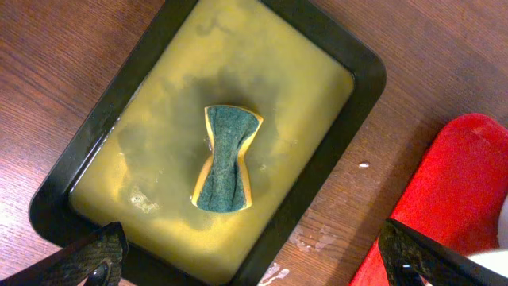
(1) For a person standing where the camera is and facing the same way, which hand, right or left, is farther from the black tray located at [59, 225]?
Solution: right
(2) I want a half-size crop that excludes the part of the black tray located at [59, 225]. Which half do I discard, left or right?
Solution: left
